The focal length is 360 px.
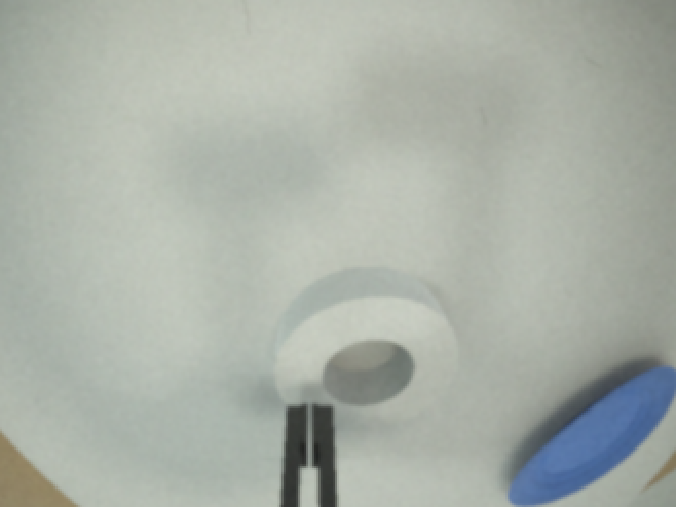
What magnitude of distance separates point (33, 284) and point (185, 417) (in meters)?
0.093

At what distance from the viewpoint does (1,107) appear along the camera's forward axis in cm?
8.1

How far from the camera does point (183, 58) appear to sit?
0.087 meters

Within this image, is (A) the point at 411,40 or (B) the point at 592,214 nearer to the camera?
(A) the point at 411,40

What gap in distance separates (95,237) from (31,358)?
0.090 m

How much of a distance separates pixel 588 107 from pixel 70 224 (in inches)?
7.47

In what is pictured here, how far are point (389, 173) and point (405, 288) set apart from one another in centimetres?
3.6

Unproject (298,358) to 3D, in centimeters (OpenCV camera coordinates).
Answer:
(-1.2, 3.3, 11.2)

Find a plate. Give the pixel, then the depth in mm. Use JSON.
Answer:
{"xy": [596, 440], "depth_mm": 196}

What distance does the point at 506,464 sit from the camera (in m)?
0.195

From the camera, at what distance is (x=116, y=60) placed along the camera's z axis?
3.31 inches

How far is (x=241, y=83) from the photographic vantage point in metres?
0.093

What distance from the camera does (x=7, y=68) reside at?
76 millimetres

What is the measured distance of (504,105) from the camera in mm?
102

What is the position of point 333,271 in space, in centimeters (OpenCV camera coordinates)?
(-0.1, 0.6, 12.1)

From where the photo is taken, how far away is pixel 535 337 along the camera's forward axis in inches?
5.70
